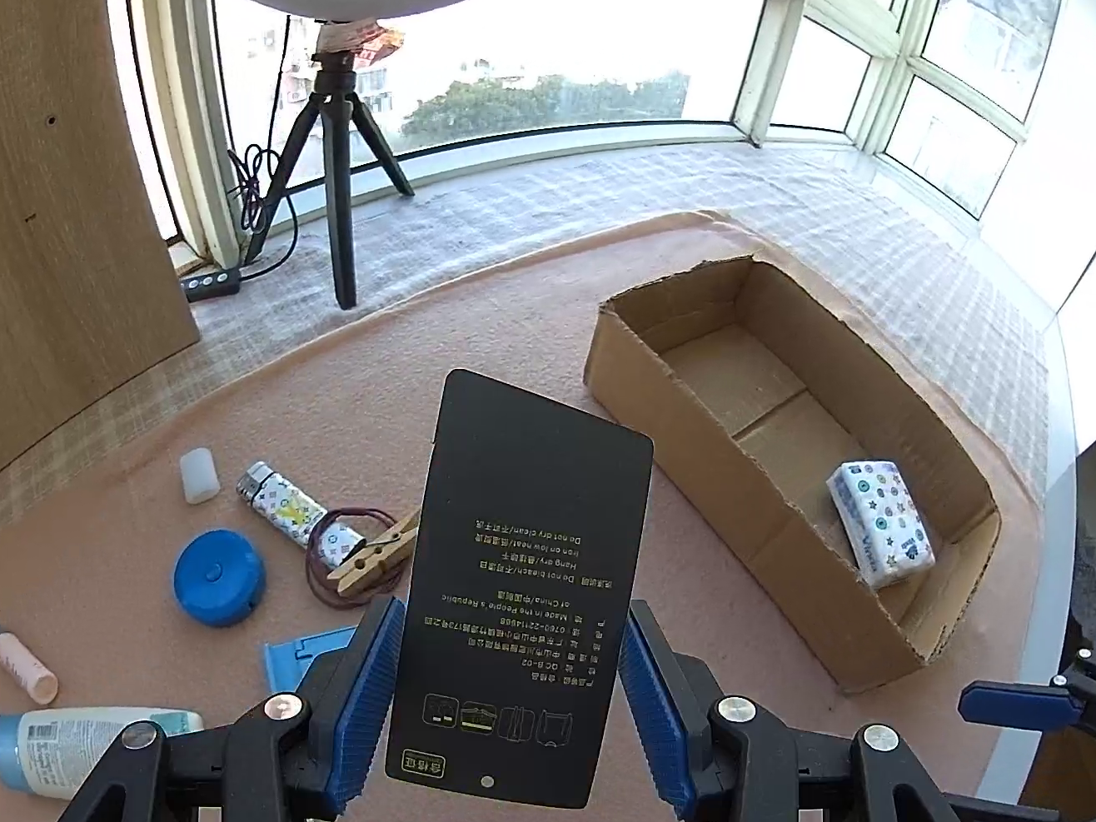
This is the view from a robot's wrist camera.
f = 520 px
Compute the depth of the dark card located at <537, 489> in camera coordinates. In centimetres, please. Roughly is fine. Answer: around 12 centimetres
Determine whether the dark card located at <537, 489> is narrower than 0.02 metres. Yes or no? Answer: no
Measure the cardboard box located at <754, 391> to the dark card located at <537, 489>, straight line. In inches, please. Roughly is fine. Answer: around 12 inches
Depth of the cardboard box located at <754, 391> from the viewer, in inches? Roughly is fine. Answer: around 14 inches
